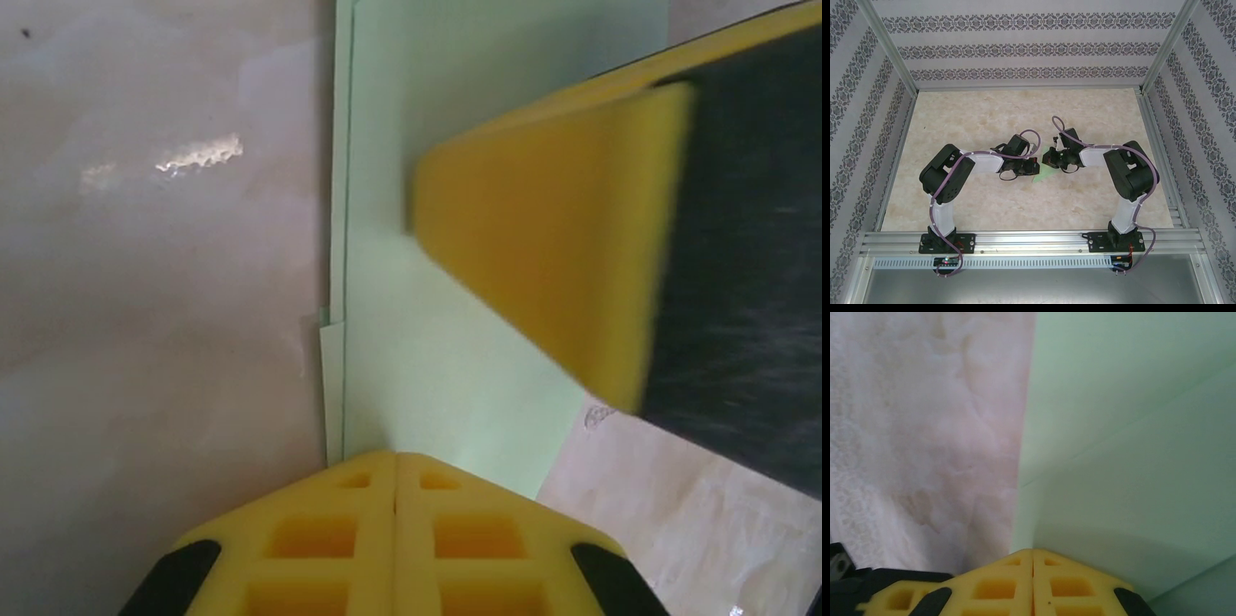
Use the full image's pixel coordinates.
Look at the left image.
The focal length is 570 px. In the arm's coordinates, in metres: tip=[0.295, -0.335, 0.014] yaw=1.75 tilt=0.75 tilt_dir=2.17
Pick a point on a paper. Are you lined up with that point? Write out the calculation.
Paper: at (444, 357)
Spot straight below the gripper: (387, 476)
Error right in the picture ≈ 0.012 m
Error up in the picture ≈ 0.018 m
Picture right, in the arm's axes = (cos(yaw), sin(yaw)) = (cos(1.75), sin(1.75)) = (-0.178, 0.984)
Picture up, in the arm's axes = (-sin(yaw), cos(yaw)) = (-0.984, -0.178)
Move = error right * picture right + error up * picture up = 0.012 * (-0.178, 0.984) + 0.018 * (-0.984, -0.178) = (-0.020, 0.009) m
Target = tip + move = (0.295, -0.335) + (-0.020, 0.009) = (0.275, -0.326) m
Length of the move = sqrt((-0.020)^2 + 0.009^2) = 0.022 m
Lined up (within 0.02 m)? 0.022 >= 0.02, so no
